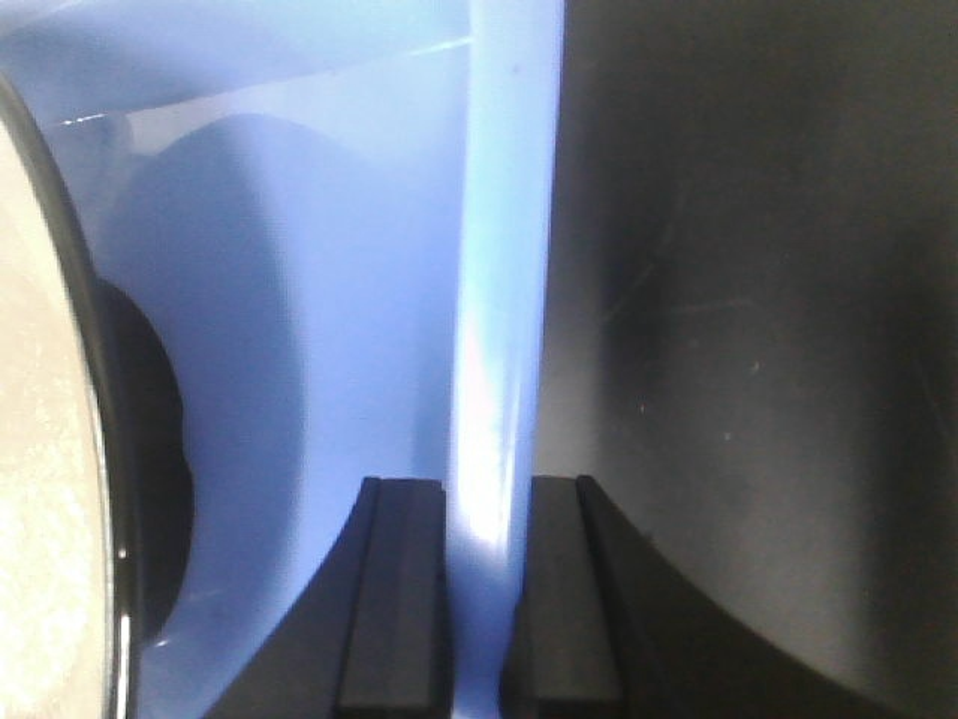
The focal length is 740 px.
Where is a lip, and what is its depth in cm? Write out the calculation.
Location: (502, 223)
Opposite edges: (455, 357), (540, 360)
Apparent span = √((540 − 455)² + (360 − 357)²) = 85 px
Real span ≈ 1.0 cm
Depth = focal length × real span / apparent span = 740 × 1.0 / 85 = 8.7 cm
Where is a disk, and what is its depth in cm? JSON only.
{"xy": [38, 450], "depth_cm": 16.8}
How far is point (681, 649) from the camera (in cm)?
6.8
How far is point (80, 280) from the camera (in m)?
0.100
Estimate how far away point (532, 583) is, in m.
0.083
